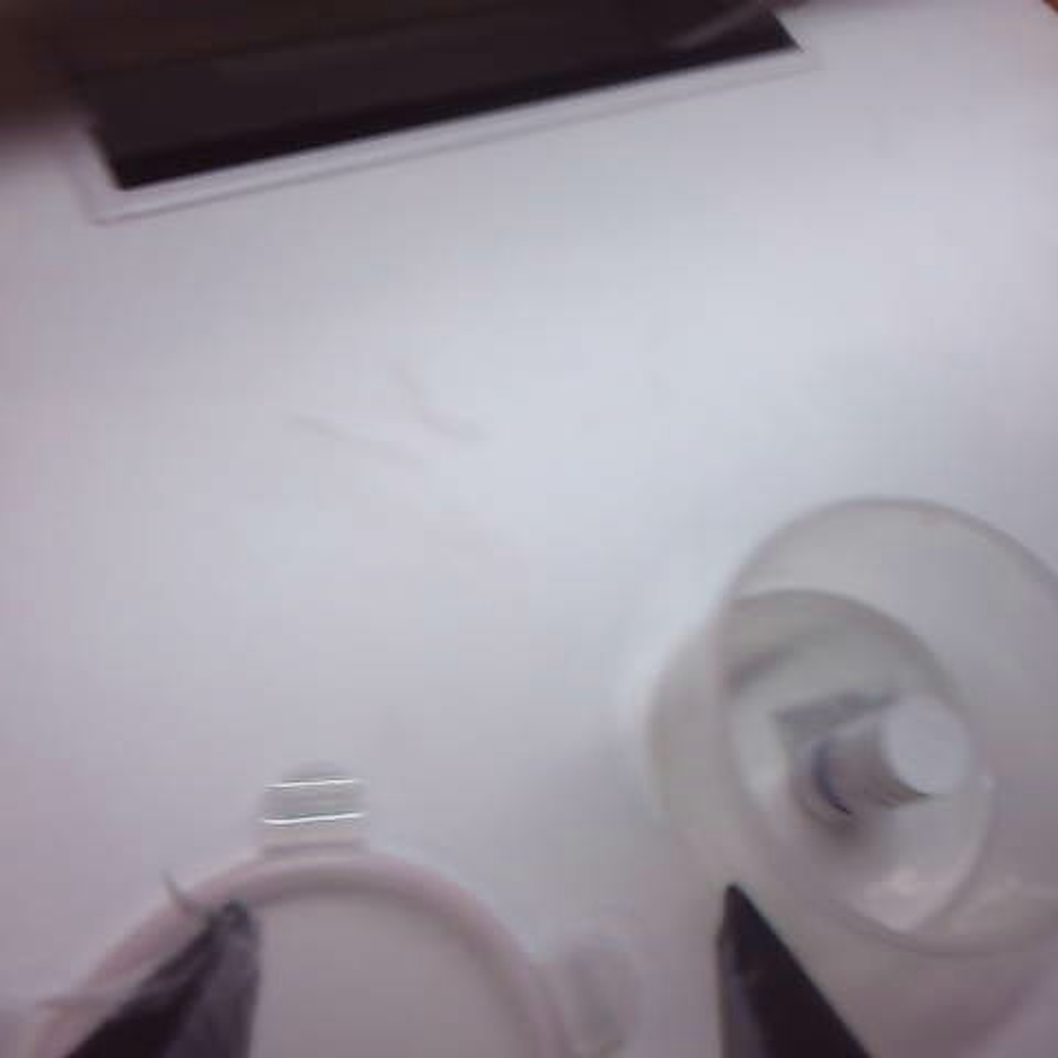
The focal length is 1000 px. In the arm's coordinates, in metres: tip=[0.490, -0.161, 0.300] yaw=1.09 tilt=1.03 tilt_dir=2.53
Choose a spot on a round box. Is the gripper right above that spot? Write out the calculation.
Round box: pixel (895, 759)
Spot straight below the gripper: (355, 1039)
Error right in the image ≈ 0.156 m
Error up in the image ≈ 0.083 m
Image right, in the arm's axes = (cos(yaw), sin(yaw)) = (cos(1.09), sin(1.09)) = (0.462, 0.887)
Image up, in the arm's axes = (-sin(yaw), cos(yaw)) = (-0.887, 0.462)
Move = error right × image right + error up × image up = 0.156 × (0.462, 0.887) + 0.083 × (-0.887, 0.462) = (-0.002, 0.177) m
Target = tip + move = (0.490, -0.161) + (-0.002, 0.177) = (0.488, 0.016) m
Distance to move = √((-0.002)² + 0.177²) = 0.177 m
Lined up (within 0.02 m)? 0.177 ≥ 0.02, so no
